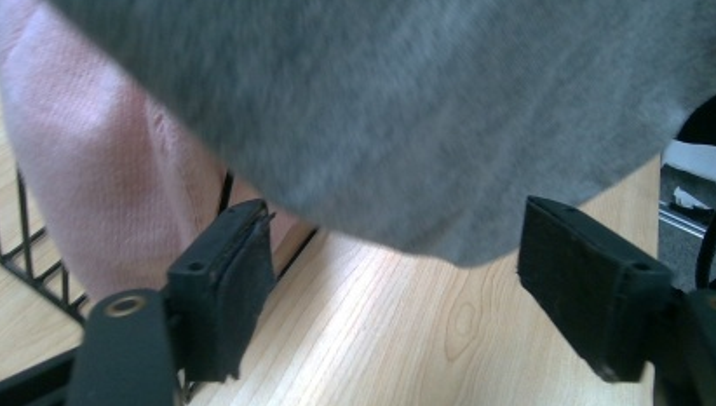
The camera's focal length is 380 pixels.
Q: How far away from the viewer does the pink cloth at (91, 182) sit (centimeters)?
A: Estimated at 12.2 centimeters.
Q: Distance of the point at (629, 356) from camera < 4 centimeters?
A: no
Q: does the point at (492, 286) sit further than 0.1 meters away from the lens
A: yes
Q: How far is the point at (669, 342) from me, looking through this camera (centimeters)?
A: It's 6.7 centimeters away.
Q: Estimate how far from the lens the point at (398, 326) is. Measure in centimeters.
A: About 25.9 centimeters from the camera.
